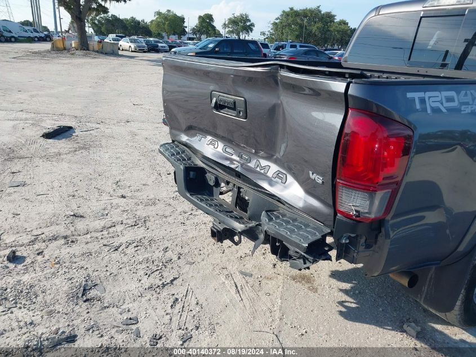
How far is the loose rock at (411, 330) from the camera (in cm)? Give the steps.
Opposite edges: (403, 323), (418, 333)
Actual size ≈ 13.1 cm
Apparent size = √((418 - 403)² + (333 - 323)²) = 18 px
Focal length ≈ 380 px
Distance = focal length × actual size / apparent size = 380 × 13.1 / 18 = 276.6 cm
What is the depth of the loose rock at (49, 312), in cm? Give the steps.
Opposite edges: (41, 313), (55, 310)
Actual size ≈ 10.8 cm
Apparent size = √((55 - 41)² + (313 - 310)²) = 14 px
Distance = focal length × actual size / apparent size = 380 × 10.8 / 14 = 293.1 cm
